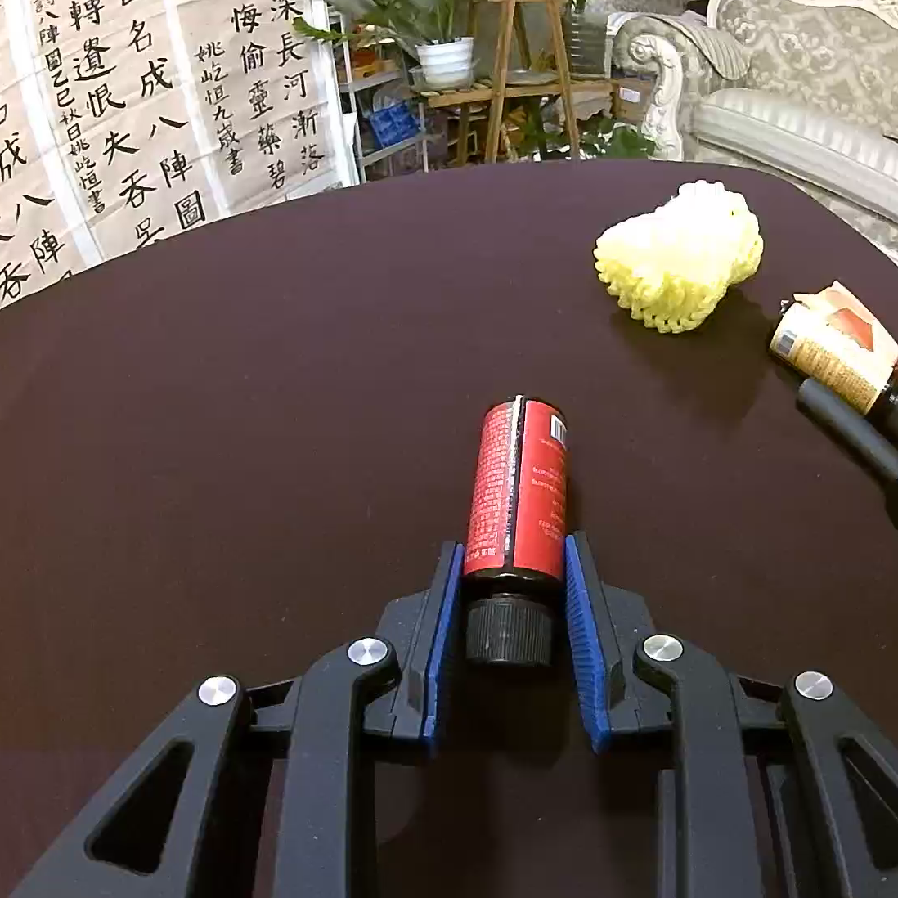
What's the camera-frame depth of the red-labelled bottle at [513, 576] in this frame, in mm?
103 mm
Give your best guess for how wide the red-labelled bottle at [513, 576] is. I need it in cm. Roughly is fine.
2 cm
